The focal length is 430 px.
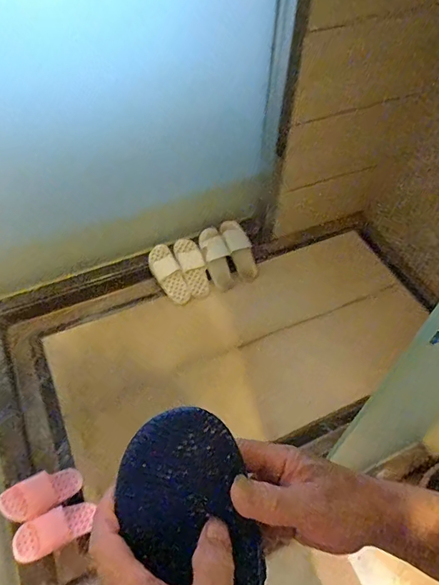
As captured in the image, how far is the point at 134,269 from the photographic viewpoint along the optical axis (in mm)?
1687

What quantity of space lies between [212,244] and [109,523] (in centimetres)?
143.0

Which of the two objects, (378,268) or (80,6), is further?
(378,268)

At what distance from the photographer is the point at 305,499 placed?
0.317 m

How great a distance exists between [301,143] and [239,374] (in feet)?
2.914

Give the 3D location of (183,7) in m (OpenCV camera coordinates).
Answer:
(-0.118, -0.937, 1.407)

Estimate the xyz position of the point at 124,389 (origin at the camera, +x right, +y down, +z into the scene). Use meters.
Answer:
(-0.354, 0.361, 1.600)

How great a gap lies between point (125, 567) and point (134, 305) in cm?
138.6

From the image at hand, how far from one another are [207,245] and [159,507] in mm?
1407

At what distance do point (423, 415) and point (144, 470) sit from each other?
1.186m

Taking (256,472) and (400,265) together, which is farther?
(400,265)

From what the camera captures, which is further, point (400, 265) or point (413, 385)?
point (400, 265)

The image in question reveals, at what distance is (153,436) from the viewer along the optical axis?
335 millimetres

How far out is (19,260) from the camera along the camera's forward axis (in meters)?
1.690

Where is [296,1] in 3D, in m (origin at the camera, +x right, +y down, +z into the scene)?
(0.238, -0.897, 1.319)

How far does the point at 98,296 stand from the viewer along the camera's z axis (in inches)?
65.39

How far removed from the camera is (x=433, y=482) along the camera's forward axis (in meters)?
1.204

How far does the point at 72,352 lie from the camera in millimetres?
1594

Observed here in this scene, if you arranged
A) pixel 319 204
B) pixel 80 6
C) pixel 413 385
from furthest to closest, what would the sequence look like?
pixel 319 204, pixel 80 6, pixel 413 385

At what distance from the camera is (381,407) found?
1344mm

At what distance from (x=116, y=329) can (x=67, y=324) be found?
18.2 centimetres

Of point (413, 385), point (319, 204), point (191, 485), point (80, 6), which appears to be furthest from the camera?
point (319, 204)

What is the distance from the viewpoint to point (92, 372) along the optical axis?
5.230 ft
